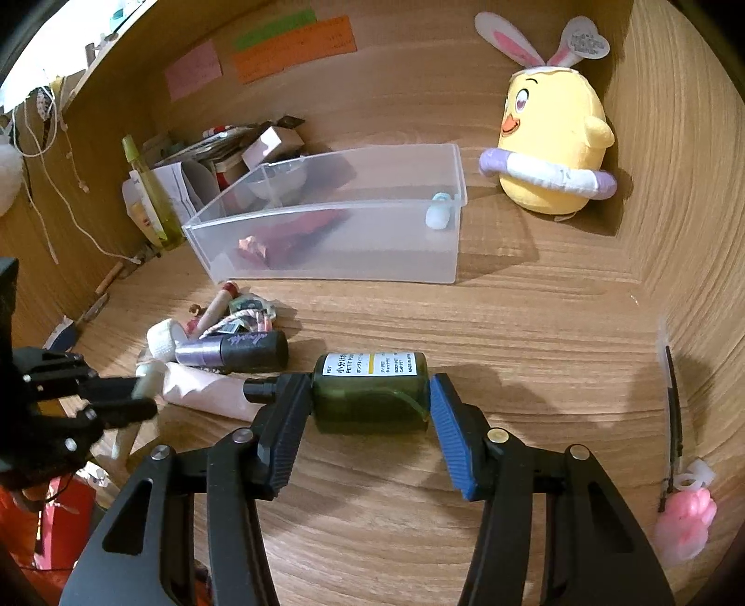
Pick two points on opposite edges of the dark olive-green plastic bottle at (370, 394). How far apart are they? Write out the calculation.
Physical span ≈ 3.7 cm
Endpoints: (370, 353), (371, 433)
Apparent span = sqrt((371 - 370)^2 + (433 - 353)^2) = 80 px
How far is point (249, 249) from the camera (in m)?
0.24
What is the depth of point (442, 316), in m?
0.20
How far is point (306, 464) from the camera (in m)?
0.14
